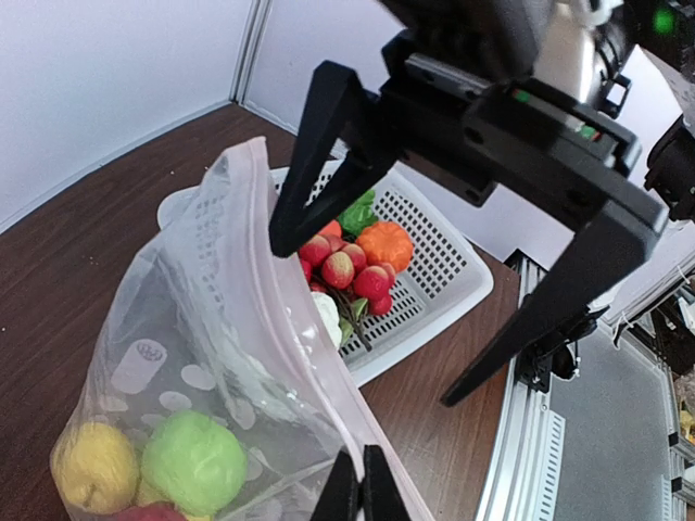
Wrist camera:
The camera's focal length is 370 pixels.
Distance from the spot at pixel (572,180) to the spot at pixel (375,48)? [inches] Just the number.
24.6

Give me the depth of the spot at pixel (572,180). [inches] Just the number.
3.6

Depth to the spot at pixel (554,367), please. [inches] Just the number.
21.5

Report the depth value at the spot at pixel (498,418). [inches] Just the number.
17.6

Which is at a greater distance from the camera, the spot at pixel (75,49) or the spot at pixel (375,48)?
spot at pixel (375,48)

